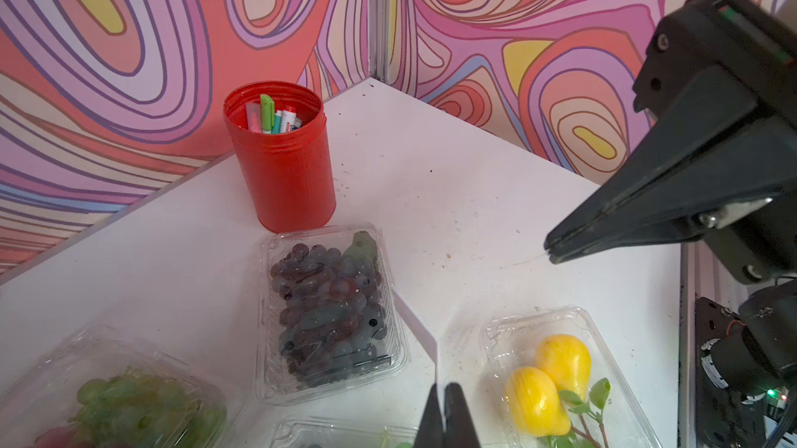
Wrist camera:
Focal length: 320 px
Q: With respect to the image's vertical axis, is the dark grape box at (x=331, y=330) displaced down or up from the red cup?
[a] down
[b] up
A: [a]
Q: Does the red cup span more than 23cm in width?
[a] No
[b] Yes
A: [a]
